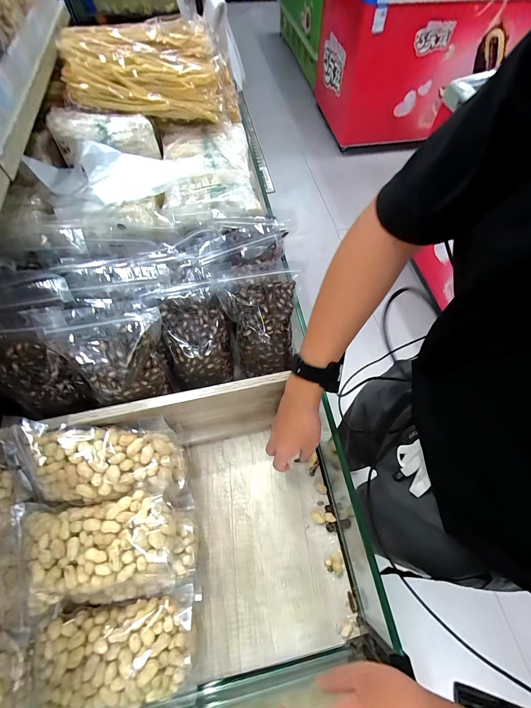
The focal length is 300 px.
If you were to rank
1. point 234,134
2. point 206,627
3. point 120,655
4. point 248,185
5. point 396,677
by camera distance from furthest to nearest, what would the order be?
point 234,134 → point 248,185 → point 206,627 → point 120,655 → point 396,677

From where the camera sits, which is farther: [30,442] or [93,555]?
[30,442]

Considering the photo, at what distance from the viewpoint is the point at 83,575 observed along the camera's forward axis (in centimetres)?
36.1

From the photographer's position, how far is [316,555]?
45.0cm

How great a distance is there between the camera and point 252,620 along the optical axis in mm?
416

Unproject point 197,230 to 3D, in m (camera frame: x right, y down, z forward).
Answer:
(-0.113, -0.209, 0.516)

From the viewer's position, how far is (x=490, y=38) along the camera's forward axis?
158.9 cm

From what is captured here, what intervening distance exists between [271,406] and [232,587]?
10.83 inches

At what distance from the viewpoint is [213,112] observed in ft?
2.27

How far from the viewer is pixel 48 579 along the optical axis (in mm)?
360

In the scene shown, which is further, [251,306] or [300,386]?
[251,306]

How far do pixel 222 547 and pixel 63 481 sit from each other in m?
0.24

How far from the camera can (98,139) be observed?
0.64m

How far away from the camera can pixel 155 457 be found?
425 millimetres

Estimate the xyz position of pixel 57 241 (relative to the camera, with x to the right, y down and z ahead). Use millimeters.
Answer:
(-334, -181, 499)

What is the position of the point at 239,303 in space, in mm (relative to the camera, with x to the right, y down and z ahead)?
(-40, -81, 491)

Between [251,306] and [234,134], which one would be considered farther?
[234,134]

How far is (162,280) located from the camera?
18.23 inches

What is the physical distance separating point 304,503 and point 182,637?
0.755 feet

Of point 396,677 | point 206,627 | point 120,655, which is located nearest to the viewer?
point 396,677

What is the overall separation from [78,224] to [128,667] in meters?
0.61

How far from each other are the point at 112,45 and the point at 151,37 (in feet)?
0.32

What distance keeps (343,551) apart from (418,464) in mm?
184
